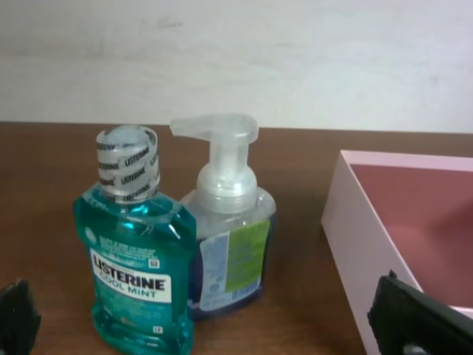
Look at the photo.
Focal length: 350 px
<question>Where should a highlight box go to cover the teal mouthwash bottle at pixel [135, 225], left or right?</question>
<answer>left</answer>
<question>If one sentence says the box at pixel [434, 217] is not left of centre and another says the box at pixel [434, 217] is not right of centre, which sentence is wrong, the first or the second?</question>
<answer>the second</answer>
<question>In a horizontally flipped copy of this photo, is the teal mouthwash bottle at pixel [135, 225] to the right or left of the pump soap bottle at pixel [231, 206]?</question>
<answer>right</answer>
